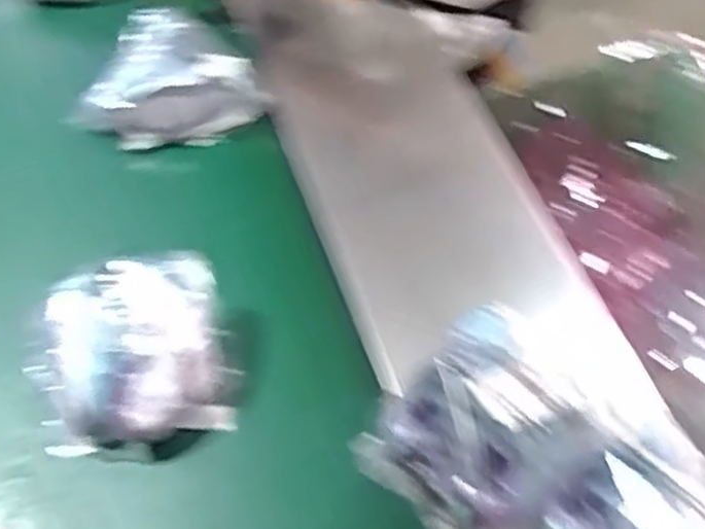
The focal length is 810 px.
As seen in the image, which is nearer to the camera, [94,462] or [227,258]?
[94,462]

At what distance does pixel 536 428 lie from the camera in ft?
2.01

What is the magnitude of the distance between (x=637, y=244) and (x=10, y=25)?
3.525 feet

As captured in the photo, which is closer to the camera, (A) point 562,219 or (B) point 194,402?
(B) point 194,402

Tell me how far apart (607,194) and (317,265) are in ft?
1.78

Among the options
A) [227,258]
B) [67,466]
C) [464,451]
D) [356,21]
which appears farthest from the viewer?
[356,21]

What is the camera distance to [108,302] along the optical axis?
830 mm

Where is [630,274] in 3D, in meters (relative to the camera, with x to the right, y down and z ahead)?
(0.442, 0.016, 1.271)

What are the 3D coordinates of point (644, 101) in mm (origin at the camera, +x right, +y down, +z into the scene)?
(469, -262, 1282)

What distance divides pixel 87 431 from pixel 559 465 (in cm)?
46.8

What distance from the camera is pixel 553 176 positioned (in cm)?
135.3

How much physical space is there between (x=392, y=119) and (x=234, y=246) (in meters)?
0.39

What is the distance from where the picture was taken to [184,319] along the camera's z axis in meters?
0.80

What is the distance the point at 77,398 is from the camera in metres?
0.82

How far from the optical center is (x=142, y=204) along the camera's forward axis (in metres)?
1.10

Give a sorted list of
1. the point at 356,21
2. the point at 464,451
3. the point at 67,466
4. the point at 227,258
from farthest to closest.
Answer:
the point at 356,21 > the point at 227,258 > the point at 67,466 > the point at 464,451

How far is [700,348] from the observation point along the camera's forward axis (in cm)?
114.0

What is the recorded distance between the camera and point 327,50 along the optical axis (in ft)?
4.18

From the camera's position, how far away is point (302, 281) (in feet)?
3.67

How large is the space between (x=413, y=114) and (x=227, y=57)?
0.37 meters

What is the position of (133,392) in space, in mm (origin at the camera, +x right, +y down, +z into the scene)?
(-212, 124, 791)

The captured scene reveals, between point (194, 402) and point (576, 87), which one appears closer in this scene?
point (194, 402)

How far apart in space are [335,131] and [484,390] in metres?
0.80
